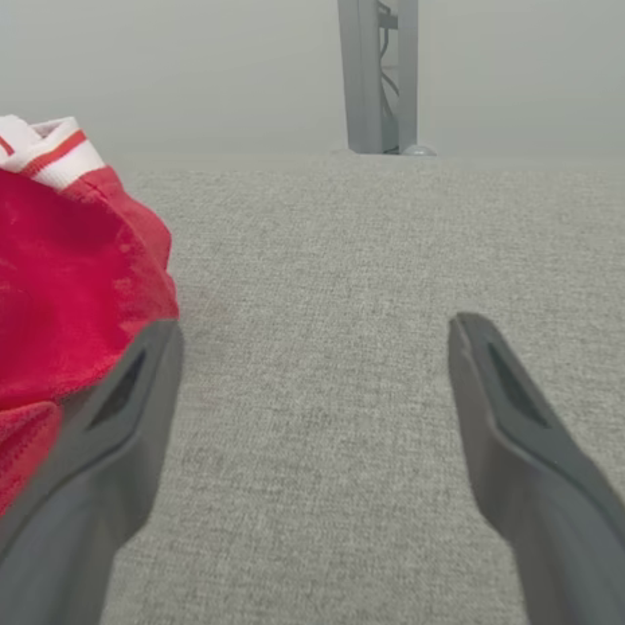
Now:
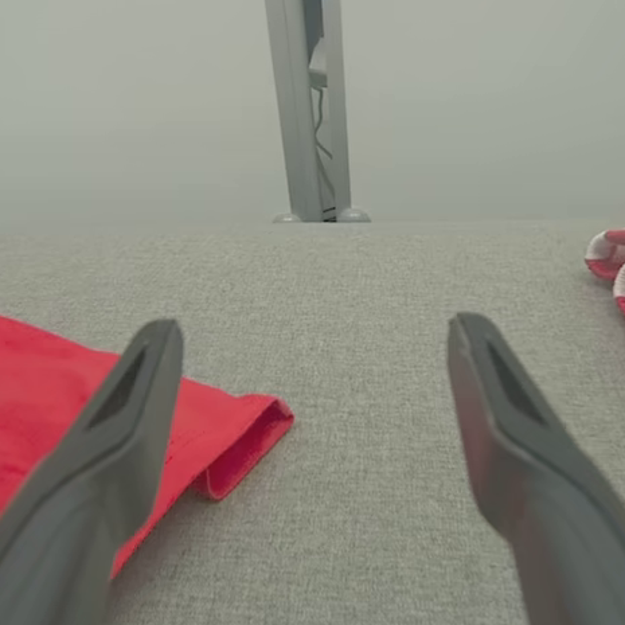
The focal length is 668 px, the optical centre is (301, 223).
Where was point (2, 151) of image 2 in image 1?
[37, 69]
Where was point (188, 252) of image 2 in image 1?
[226, 182]
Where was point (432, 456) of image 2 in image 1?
hidden
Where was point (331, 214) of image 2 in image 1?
[394, 151]
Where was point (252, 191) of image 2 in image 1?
[306, 120]
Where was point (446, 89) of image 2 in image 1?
[537, 5]
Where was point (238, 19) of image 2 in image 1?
out of view
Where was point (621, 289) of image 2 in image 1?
out of view
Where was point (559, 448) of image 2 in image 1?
on the gripper
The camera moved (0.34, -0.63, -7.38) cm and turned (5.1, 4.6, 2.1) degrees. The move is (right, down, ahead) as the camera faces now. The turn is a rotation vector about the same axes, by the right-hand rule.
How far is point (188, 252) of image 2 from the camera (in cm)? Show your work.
Match in image 1: (226, 182)
Lens distortion: small
Without the rotation = (226, 182) rotated by (-5.1, -4.6, -2.1) degrees = (171, 245)
Parallax in x = 171 - 188 = -17 px
Pixels from centre = 171 - 301 = -130 px
Depth = (focal length * move right - pixels from centre * move ahead) / parallax = (668 * 0.34 - (-130) * (-7.38)) / (-17) = (227.12 - 959.4) / (-17) = -732.28 / (-17) = 43.1 cm
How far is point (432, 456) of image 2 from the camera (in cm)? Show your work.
Match in image 1: hidden, so can't triangulate
Depth ~ 24.2 cm
